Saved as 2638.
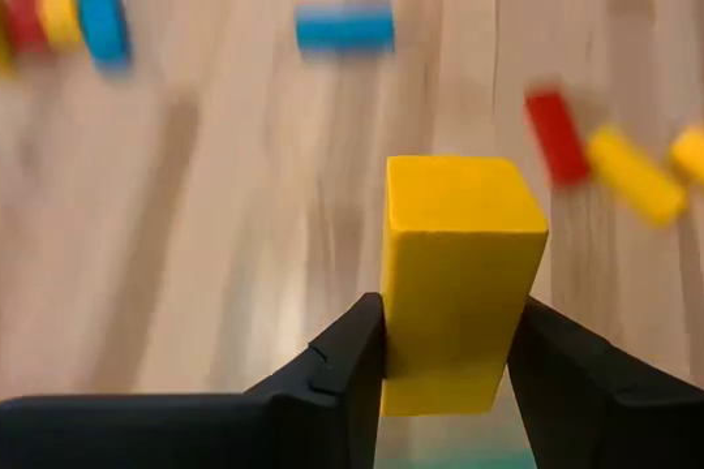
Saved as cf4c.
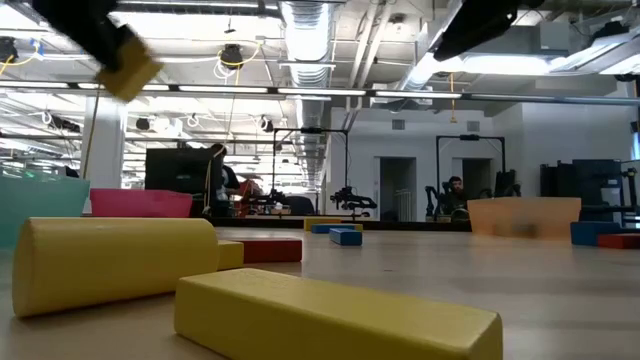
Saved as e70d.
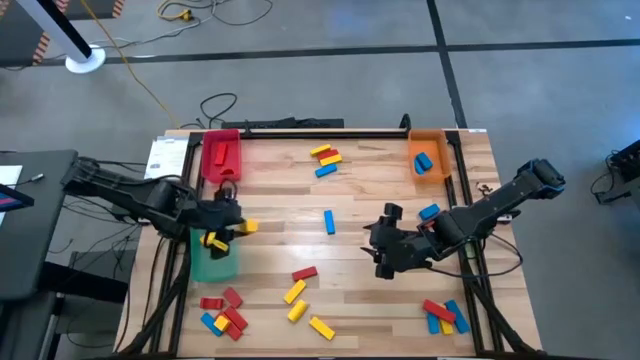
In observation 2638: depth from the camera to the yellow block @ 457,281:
81 millimeters
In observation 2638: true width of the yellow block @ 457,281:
29 millimeters
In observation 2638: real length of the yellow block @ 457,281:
62 millimeters
